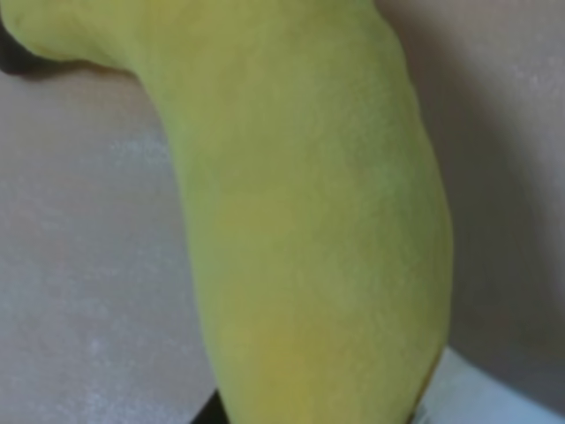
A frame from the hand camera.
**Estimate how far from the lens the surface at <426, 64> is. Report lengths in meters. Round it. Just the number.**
0.16

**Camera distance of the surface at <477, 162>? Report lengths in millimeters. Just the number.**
160

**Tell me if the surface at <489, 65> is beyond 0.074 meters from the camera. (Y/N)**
Y.

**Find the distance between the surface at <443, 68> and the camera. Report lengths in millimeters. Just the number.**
162

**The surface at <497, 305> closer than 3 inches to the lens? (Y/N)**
N.

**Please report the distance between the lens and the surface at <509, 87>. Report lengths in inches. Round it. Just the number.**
6

